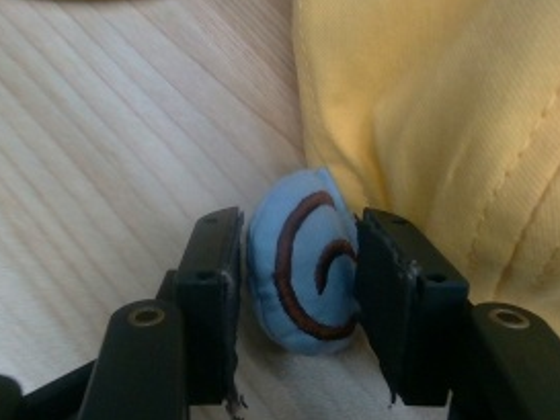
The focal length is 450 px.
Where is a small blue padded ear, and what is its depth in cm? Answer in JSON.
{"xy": [304, 257], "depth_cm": 9.1}
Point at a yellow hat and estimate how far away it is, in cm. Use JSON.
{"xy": [499, 136], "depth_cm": 9.0}
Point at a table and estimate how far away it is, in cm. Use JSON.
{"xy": [27, 166], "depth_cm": 11.2}
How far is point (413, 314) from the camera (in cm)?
7.3
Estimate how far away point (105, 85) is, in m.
0.123
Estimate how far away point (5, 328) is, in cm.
10.1
